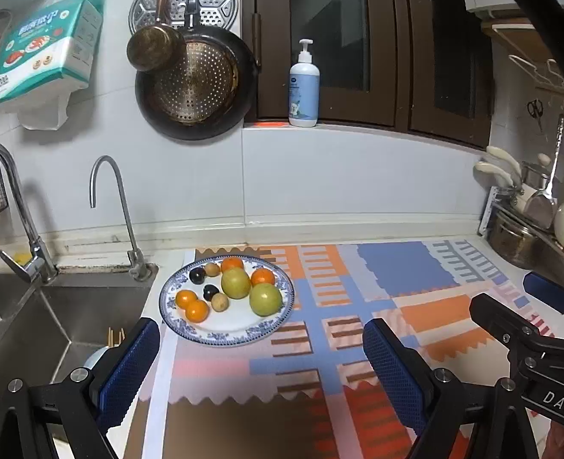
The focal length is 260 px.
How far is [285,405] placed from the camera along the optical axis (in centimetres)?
24.7

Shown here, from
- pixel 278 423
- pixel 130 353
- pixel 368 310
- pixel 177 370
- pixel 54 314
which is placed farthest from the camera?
pixel 54 314

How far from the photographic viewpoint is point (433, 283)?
453mm

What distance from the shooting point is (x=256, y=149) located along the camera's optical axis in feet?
1.608

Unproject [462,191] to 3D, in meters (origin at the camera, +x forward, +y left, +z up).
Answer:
(0.606, -0.510, 0.115)

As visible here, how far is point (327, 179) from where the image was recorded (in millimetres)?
541

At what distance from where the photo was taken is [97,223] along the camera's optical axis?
0.497 metres

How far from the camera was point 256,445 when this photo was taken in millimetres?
200

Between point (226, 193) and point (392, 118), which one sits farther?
point (392, 118)

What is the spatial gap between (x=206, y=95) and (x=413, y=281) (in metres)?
0.505

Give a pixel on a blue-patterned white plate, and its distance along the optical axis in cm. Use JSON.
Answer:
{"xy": [239, 331], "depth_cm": 33.6}

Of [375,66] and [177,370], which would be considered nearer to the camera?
[177,370]

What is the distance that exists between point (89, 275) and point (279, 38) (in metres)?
0.652

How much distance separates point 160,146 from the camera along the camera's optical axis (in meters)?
0.454

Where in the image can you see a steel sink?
(7, 324)

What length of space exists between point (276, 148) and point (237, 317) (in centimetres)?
31.9

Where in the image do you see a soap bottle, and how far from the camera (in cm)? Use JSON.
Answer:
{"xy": [303, 85], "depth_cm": 45.0}

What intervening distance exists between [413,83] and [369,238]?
41.1 cm

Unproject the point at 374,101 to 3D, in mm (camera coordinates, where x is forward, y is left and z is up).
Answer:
(538, -222, 302)

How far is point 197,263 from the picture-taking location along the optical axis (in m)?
0.470
